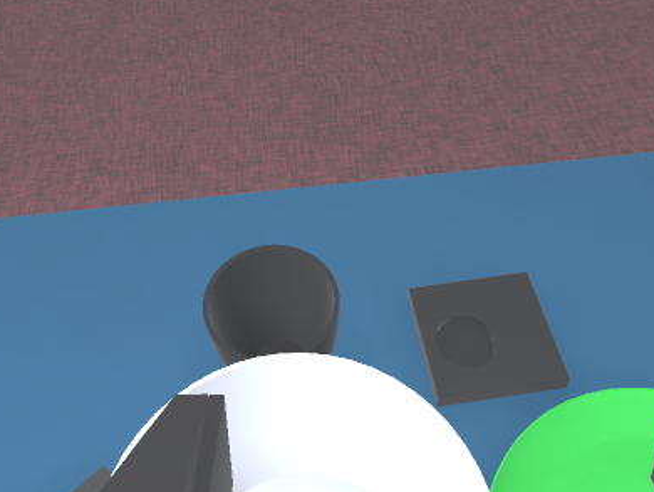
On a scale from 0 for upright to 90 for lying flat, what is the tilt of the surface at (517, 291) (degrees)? 90
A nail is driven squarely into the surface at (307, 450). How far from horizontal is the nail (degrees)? 14
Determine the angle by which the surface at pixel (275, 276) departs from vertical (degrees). 5
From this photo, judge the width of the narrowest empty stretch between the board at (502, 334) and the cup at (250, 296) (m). 0.056
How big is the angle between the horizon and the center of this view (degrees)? 55
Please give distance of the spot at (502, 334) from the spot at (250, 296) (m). 0.145
